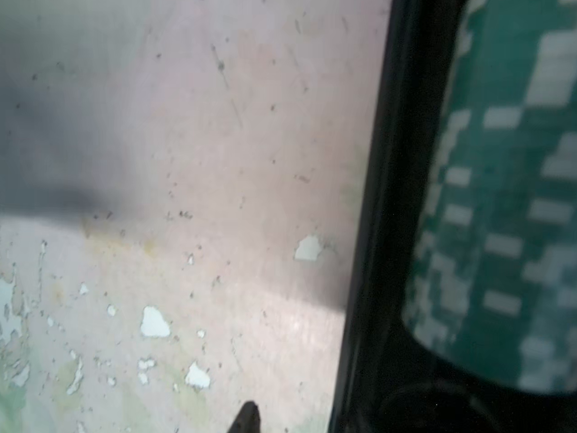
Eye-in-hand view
Distance, the surface at <369, 194> to the surface at <71, 268> (cm)? Answer: 17.9
whether the surface at <27, 398> is farther from the viewer than the surface at <344, 301> Answer: yes
What depth does the camera see the surface at <71, 268> at (cm)? Answer: 18.3
